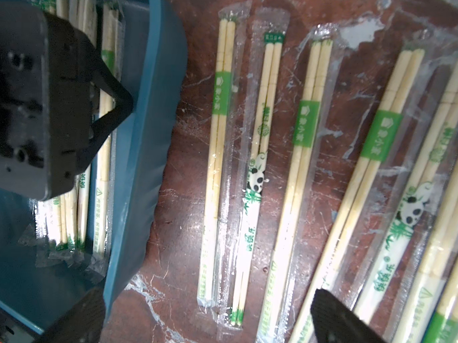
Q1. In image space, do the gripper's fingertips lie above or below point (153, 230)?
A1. The gripper's fingertips appear below point (153, 230) in the picture.

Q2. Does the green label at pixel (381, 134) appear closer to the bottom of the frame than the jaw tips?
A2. No.

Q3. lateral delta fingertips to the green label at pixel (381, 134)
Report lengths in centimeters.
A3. That's 10.1 cm right.

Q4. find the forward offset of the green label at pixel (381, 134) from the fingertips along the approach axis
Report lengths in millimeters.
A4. About 64 mm.

